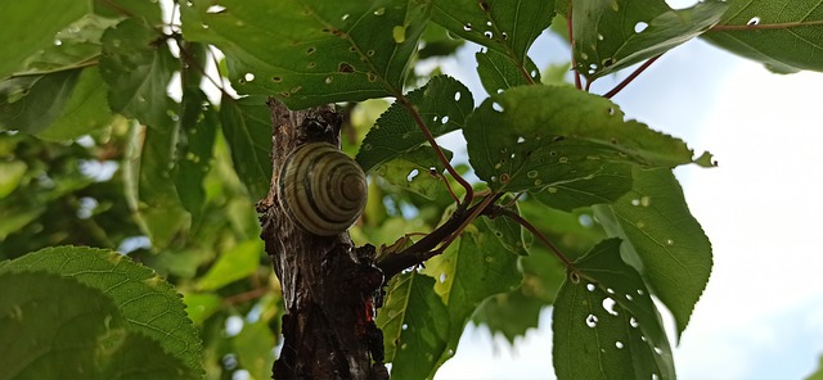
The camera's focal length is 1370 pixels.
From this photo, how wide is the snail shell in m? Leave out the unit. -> 0.019
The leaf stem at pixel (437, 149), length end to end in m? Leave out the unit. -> 0.030
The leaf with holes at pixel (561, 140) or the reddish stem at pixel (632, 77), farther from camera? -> reddish stem
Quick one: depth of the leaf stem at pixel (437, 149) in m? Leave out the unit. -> 0.320
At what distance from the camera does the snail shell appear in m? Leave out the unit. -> 0.298
